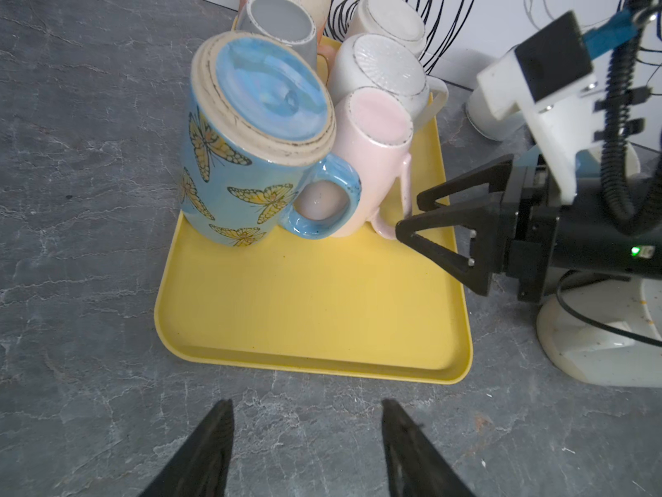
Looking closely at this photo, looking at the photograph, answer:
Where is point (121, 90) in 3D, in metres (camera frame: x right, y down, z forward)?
(-0.201, -0.141, 0.251)

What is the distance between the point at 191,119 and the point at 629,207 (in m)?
0.240

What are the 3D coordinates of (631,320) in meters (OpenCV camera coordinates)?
(0.240, 0.054, 0.244)

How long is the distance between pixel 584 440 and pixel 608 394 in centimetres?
6.9

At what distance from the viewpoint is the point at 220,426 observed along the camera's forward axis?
7.7 centimetres

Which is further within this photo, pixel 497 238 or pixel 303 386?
pixel 303 386

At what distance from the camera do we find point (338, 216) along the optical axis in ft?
0.711

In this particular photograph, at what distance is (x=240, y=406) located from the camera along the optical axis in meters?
0.193

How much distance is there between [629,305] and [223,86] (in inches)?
13.36

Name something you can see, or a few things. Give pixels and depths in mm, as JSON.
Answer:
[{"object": "blue butterfly mug", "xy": [231, 172], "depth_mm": 144}]

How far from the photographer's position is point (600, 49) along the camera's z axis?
14.7 cm

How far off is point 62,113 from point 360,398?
34.1 cm

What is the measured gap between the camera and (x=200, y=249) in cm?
22.0

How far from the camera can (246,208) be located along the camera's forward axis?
172mm

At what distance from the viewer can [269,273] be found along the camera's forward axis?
0.234 meters

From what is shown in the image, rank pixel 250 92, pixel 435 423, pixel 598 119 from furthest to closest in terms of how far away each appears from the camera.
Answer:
pixel 435 423, pixel 598 119, pixel 250 92

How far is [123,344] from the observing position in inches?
7.10

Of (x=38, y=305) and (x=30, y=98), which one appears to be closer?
(x=38, y=305)
